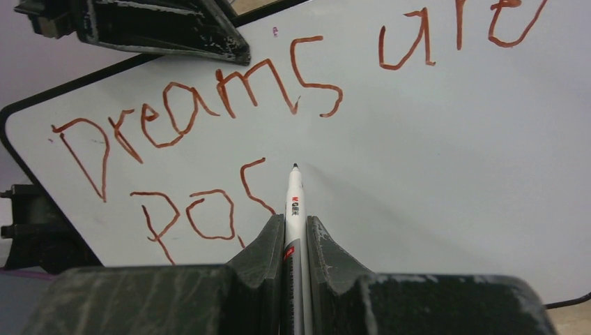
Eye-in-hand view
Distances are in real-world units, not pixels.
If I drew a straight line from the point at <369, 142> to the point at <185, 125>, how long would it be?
The vector from the point at <369, 142> to the point at <185, 125> has a length of 131 millimeters.
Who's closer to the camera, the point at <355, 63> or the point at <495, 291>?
The nearer to the camera, of the point at <355, 63> and the point at <495, 291>, is the point at <495, 291>.
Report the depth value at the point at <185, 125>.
The distance between the lens and the point at <185, 125> is 215 millimeters.
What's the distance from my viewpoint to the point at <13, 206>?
The photo places the point at <13, 206> at a depth of 308 millimeters.
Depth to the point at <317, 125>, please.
The point at <317, 125> is at a depth of 210 millimeters.
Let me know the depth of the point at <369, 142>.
The distance between the lens and the point at <369, 142> is 214 millimeters.
